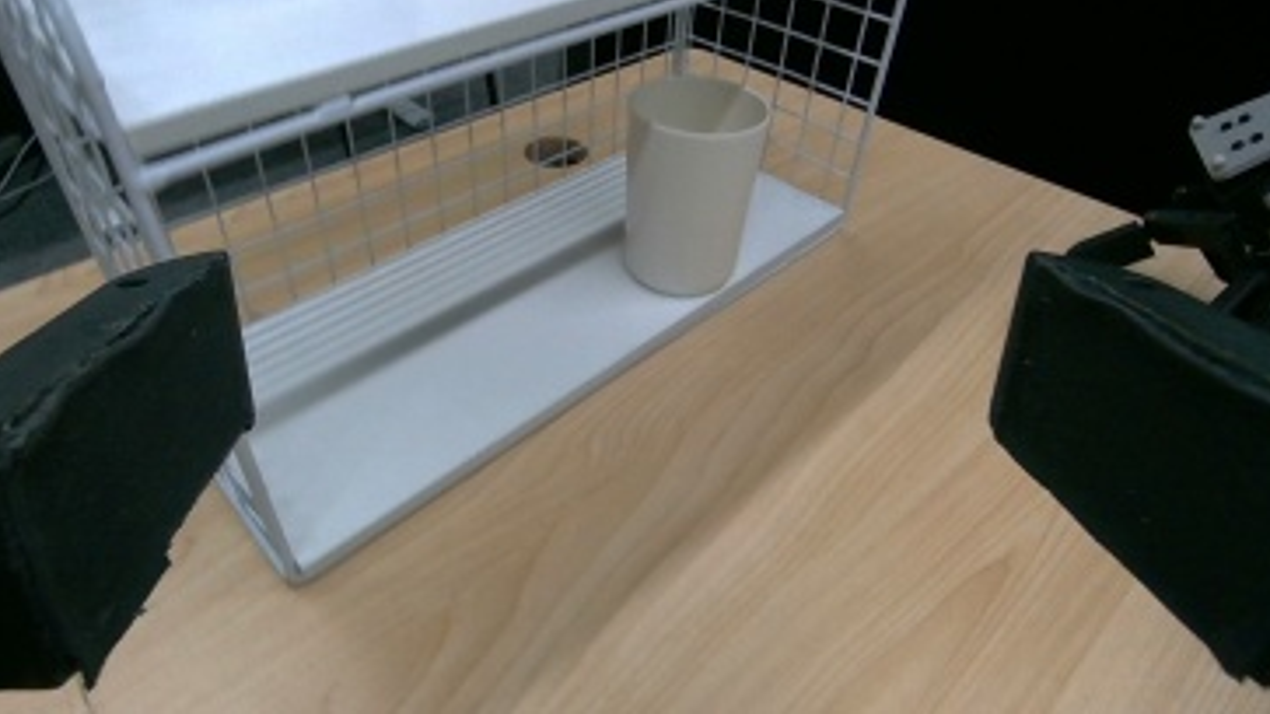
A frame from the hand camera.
**How much jaw opening does the beige cup at pixel column 690, row 187 require? Roughly is fine.**
~6 cm

**What would a ruler say the beige cup at pixel column 690, row 187 is, lengthwise? Roughly is fine.**
~12 cm

